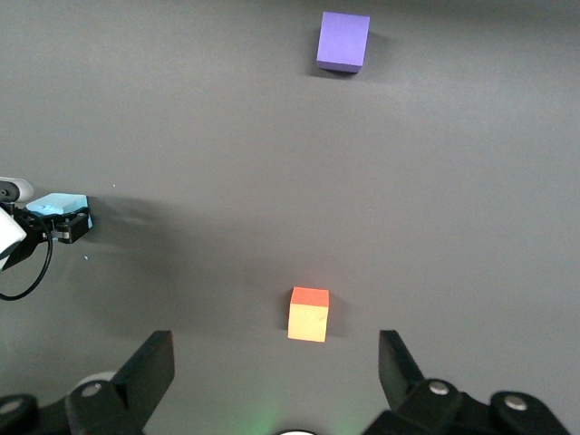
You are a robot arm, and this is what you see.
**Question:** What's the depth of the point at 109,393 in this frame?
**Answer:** 10.7cm

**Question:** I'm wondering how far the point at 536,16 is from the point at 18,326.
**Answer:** 101.8cm

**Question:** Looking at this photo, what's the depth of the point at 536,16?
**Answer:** 48.2cm

